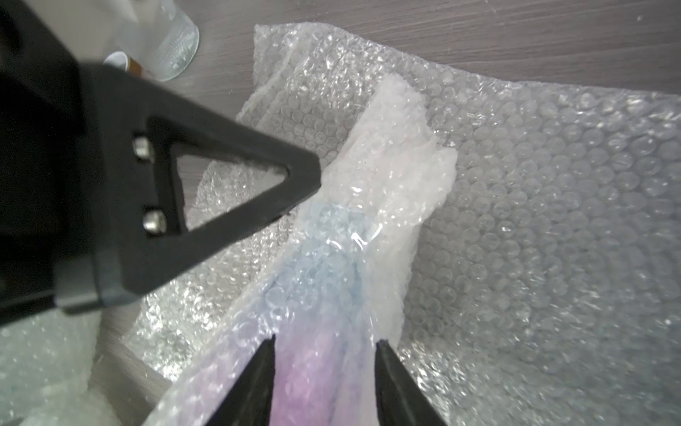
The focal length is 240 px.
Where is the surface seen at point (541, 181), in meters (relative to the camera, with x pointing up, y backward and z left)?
(0.018, -0.144, -0.128)

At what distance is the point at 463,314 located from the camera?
0.476 ft

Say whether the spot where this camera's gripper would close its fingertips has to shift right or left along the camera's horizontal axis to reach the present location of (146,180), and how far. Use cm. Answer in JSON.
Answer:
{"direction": "left", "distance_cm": 5.3}

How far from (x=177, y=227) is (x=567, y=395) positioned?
0.640 ft

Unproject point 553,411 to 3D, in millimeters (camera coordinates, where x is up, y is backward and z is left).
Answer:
(-94, -122, -115)

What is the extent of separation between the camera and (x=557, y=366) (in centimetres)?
12.5

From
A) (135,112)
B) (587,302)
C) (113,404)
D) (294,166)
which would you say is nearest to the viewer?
(135,112)

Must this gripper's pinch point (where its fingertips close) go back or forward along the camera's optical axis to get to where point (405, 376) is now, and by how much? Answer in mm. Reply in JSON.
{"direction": "back", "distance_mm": 20}

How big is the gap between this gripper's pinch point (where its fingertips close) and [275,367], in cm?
2.3

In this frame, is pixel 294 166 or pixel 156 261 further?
pixel 294 166

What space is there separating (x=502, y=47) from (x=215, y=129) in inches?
8.30

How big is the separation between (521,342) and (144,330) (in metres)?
0.306

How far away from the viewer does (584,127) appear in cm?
14.2

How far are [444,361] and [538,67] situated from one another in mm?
192

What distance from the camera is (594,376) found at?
12.0 cm

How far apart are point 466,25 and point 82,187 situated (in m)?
0.255

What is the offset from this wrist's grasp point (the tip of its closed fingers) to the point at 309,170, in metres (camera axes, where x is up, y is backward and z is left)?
(0.068, -0.005, 0.009)

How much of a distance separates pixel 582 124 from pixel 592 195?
0.041 meters

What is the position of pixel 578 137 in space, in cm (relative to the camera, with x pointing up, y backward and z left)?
(4.3, -14.2, -14.9)

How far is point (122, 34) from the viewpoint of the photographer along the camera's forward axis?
0.891 feet

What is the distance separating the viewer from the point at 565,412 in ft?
0.395

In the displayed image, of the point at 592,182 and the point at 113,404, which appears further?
the point at 113,404

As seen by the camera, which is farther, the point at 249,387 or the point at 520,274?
the point at 520,274

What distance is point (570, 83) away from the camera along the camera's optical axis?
0.504ft

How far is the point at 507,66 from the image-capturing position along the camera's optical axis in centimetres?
17.0

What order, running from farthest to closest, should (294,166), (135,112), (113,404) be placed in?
(113,404) → (294,166) → (135,112)

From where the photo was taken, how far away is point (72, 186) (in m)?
0.062
